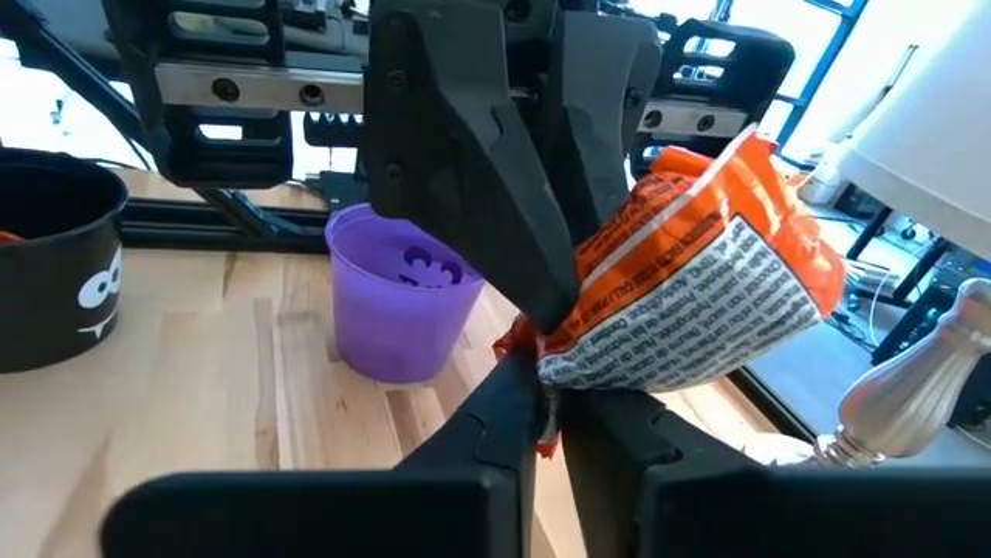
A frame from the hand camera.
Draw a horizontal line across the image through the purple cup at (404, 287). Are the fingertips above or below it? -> In the image, the fingertips are below the purple cup at (404, 287).
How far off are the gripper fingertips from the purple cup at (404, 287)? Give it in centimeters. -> It measures 29.0 cm.
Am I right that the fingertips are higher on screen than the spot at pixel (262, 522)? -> Yes.
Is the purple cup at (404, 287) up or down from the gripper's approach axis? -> Move down.
